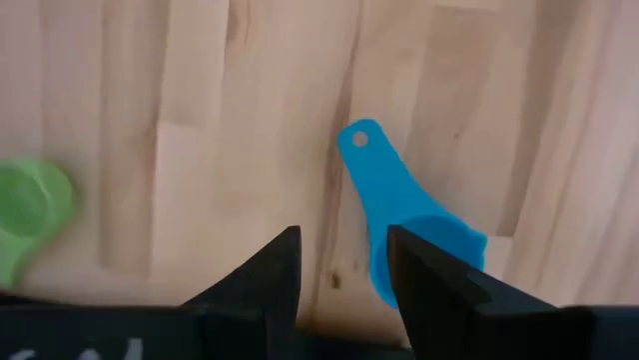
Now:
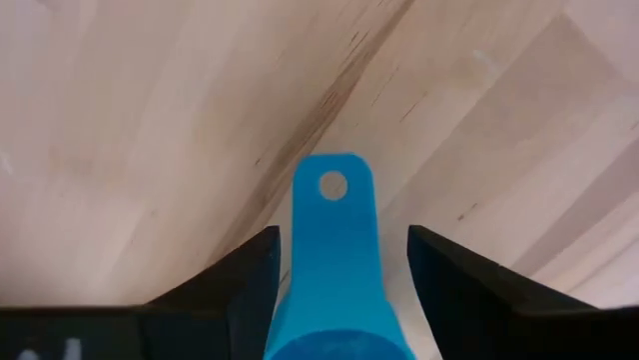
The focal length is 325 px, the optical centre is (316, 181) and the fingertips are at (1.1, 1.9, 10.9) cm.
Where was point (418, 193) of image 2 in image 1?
[419, 130]
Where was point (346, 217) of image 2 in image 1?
[374, 155]
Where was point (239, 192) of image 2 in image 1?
[316, 182]
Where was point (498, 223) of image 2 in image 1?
[484, 129]
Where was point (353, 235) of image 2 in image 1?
[383, 165]
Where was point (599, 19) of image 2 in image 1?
out of view
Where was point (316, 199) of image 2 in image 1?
[354, 149]
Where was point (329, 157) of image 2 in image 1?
[353, 125]
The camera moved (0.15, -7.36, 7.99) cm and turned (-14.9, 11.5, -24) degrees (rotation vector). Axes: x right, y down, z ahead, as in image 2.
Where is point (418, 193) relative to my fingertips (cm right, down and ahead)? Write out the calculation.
In image 1: (419, 130)
Lens distortion: small
Corrected for the turn = (419, 130) rotated by (14.9, -11.5, 24) degrees = (385, 80)
Shift in y = 80 - 193 = -113 px
Pixels from centre = 80 - 181 = -101 px
Depth = (focal length * move down - pixels from centre * move ahead) / shift = (325 * (-7.36) - (-101) * 7.99) / (-113) = (-2392 - (-806.99)) / (-113) = -1585.01 / (-113) = 14.0 cm
Right of the camera = (x - centre x) * depth / focal length = (418 - 316) * 14.0 / 325 = 4.4 cm
Down from the camera = (y - centre y) * depth / focal length = (193 - 181) * 14.0 / 325 = 0.5 cm
From the fingertips = (right, down, depth) - fingertips = (4.4, 0.5, 14.0) - (1.1, 1.9, 10.9) = (3.3, -1.4, 3.1) cm
Would the fingertips close on that exact spot? no
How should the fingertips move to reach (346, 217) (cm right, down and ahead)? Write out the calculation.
In image 1: (374, 155)
Lens distortion: small
Corrected for the turn = (374, 155) rotated by (14.9, -11.5, 24) degrees = (335, 83)
Shift in y = 83 - 217 = -134 px
Pixels from centre = 83 - 181 = -98 px
Depth = (focal length * move down - pixels from centre * move ahead) / shift = (325 * (-7.36) - (-98) * 7.99) / (-134) = (-2392 - (-783.02)) / (-134) = -1608.98 / (-134) = 12.0 cm
Right of the camera = (x - centre x) * depth / focal length = (346 - 316) * 12.0 / 325 = 1.1 cm
Down from the camera = (y - centre y) * depth / focal length = (217 - 181) * 12.0 / 325 = 1.3 cm
From the fingertips = (right, down, depth) - fingertips = (1.1, 1.3, 12.0) - (1.1, 1.9, 10.9) = (0.0, -0.6, 1.1) cm
Would the fingertips close on that exact spot? maybe
